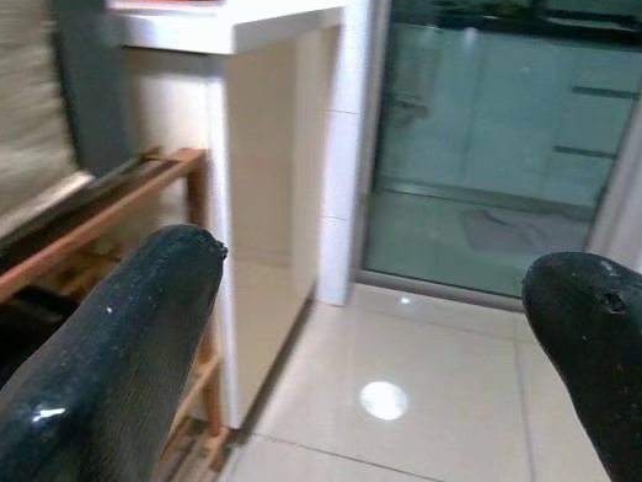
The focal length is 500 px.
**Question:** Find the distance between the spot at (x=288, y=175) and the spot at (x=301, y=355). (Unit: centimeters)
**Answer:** 45.8 cm

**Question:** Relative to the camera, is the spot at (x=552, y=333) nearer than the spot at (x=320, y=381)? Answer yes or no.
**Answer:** yes

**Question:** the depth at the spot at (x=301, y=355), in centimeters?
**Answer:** 116.2 cm

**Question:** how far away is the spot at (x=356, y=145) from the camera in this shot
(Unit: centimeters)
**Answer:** 109.6 cm

